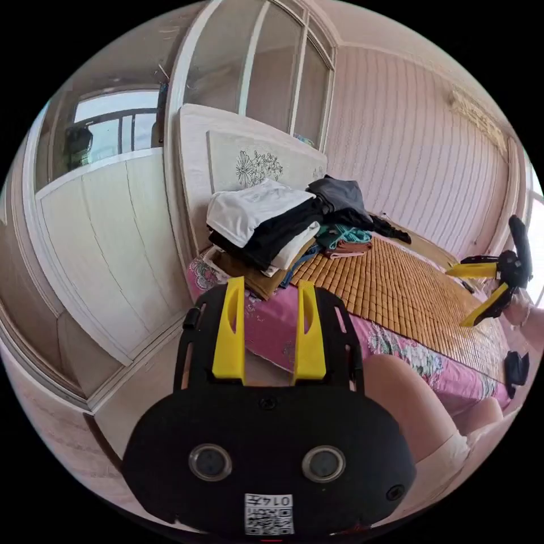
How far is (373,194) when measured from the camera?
1.71 m

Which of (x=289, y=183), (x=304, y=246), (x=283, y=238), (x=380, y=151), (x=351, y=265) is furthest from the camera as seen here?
(x=380, y=151)

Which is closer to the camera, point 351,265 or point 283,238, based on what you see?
point 283,238

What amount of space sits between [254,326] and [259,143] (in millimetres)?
876

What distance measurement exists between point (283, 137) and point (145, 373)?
1694 millimetres

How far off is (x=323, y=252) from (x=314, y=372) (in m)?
0.66

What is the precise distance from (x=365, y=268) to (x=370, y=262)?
3.97 inches

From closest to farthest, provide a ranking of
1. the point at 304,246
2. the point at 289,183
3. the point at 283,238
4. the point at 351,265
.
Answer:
the point at 283,238, the point at 304,246, the point at 351,265, the point at 289,183

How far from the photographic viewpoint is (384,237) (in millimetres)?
1124

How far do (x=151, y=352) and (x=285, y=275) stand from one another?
2.911 feet

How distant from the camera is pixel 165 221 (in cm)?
54.0

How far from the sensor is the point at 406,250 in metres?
0.99

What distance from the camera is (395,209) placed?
5.400 ft

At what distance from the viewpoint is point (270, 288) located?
44.9 centimetres

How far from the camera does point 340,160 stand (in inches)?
66.00

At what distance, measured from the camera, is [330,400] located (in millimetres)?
45

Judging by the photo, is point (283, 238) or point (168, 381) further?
point (168, 381)

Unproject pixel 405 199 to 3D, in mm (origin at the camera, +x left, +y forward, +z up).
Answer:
(-1709, 1497, 1009)

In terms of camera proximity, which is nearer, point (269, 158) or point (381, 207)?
point (269, 158)

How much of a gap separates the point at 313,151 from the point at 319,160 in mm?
256

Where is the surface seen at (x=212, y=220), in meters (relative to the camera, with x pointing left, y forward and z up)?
(0.166, 0.399, 0.154)

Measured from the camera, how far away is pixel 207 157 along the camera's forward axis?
461 mm

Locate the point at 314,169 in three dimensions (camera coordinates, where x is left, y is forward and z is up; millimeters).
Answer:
(-430, 1425, 1128)
